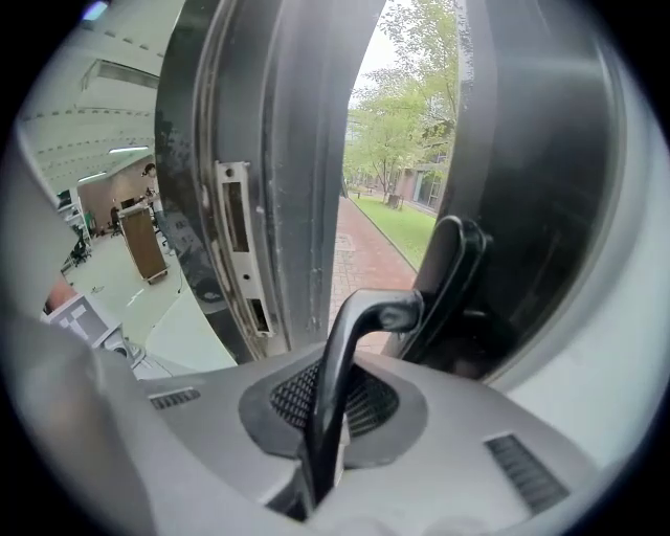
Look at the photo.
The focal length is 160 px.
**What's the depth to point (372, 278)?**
2.14 m

